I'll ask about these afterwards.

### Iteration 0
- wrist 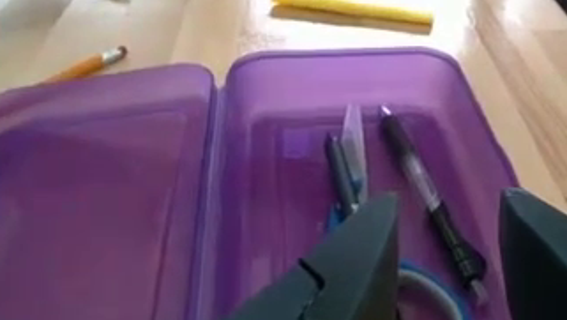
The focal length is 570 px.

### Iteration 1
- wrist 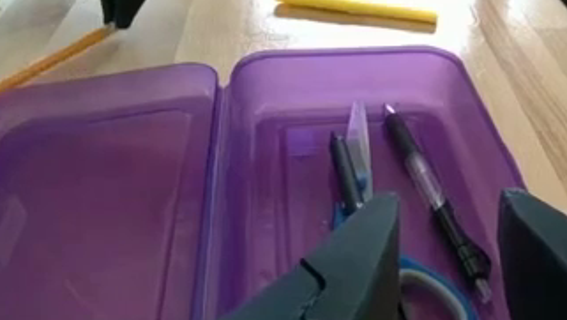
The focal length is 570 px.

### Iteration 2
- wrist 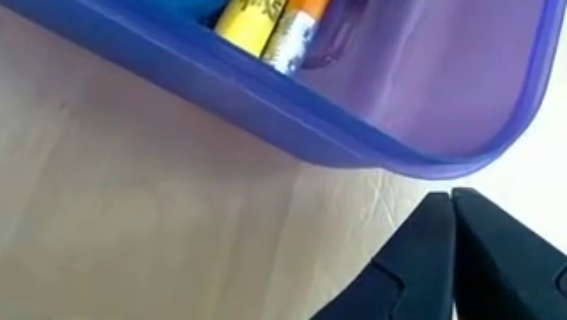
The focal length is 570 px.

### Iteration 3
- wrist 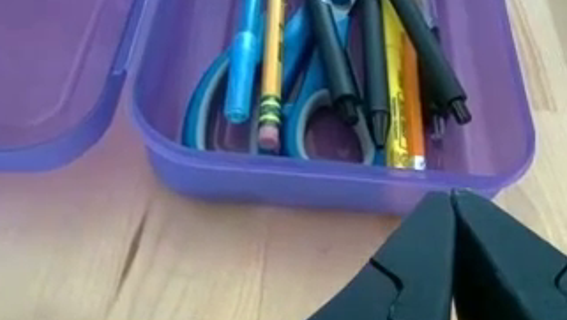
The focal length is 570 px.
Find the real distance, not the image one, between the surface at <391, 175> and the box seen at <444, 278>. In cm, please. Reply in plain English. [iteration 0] From the surface at <391, 175> to the box seen at <444, 278> it is 7.4 centimetres.
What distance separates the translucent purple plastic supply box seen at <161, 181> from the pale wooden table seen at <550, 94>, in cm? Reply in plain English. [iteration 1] Taking depth into account, the translucent purple plastic supply box seen at <161, 181> and the pale wooden table seen at <550, 94> are 26.1 centimetres apart.
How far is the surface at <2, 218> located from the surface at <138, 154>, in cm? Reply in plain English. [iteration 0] Between the surface at <2, 218> and the surface at <138, 154>, the distance is 7.2 centimetres.
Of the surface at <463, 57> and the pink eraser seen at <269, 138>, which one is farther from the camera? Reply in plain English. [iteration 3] Of the pink eraser seen at <269, 138> and the surface at <463, 57>, the more distant from the viewpoint is the surface at <463, 57>.
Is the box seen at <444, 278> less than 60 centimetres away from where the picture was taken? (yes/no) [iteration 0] Yes.
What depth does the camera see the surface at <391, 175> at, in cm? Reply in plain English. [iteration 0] The range from the camera to the surface at <391, 175> is 32.0 centimetres.
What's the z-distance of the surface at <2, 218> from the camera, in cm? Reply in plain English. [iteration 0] The surface at <2, 218> sits 30.9 centimetres from the camera.
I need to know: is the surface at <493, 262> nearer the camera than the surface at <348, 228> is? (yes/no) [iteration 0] No.
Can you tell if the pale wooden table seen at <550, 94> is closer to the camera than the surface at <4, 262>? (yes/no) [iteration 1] No.
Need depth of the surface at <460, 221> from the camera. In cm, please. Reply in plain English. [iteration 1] Along the camera's viewing axis, the surface at <460, 221> is 29.0 centimetres out.
